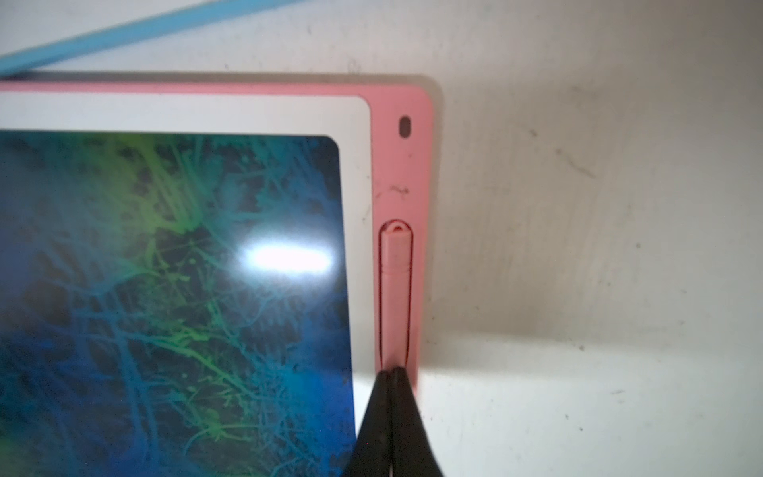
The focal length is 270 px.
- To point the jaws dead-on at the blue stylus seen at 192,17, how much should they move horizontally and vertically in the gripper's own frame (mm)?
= 44 to the left / 102 up
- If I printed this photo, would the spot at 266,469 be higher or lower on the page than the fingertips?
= lower
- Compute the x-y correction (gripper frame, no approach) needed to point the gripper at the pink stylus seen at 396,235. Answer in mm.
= 3 to the right / 53 up
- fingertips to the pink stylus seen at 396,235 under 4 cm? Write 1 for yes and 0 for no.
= 0
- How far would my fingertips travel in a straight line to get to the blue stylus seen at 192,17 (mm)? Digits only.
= 112
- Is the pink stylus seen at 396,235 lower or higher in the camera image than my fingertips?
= higher
